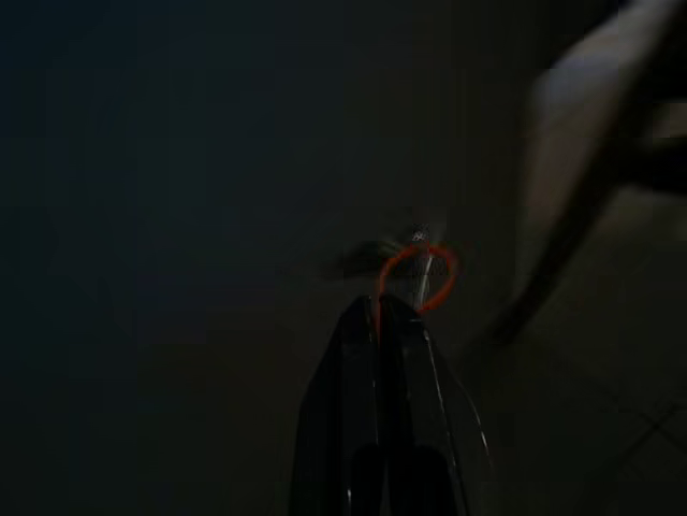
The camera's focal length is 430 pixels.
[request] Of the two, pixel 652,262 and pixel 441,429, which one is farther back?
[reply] pixel 652,262
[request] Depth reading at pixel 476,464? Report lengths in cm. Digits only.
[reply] 6.9
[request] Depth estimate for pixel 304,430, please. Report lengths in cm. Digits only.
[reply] 7.5
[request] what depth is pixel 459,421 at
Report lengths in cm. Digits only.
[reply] 7.5
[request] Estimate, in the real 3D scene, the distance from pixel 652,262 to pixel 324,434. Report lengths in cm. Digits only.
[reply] 96.9
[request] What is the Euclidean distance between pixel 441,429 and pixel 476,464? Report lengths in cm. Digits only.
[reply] 0.7
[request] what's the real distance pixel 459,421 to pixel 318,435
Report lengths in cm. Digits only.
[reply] 2.5
